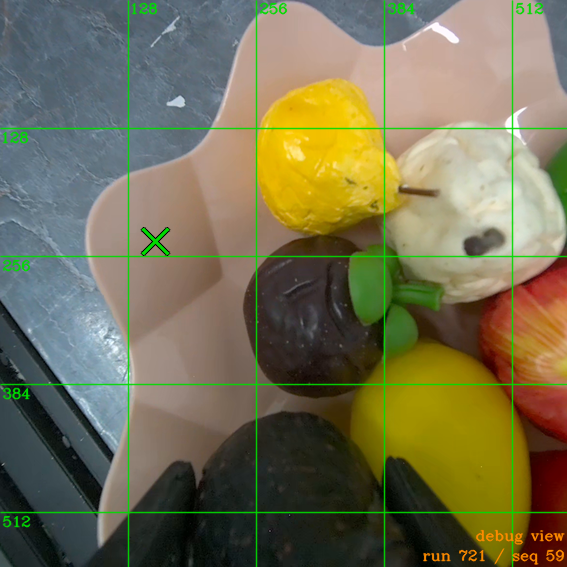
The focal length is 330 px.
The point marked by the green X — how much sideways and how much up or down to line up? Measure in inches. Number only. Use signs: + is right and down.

-1.9, -1.9

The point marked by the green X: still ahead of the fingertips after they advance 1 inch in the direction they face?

Yep.

